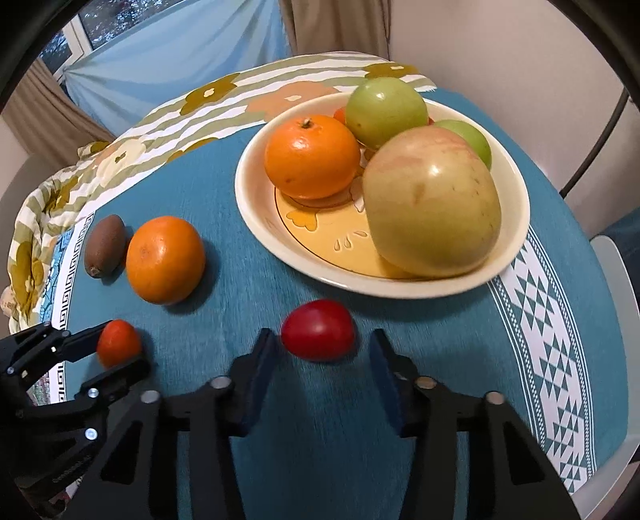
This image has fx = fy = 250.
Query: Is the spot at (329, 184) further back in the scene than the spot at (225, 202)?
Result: no
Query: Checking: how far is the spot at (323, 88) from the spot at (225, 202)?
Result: approx. 670 millimeters
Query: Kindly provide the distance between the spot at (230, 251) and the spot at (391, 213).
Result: approx. 114 millimeters
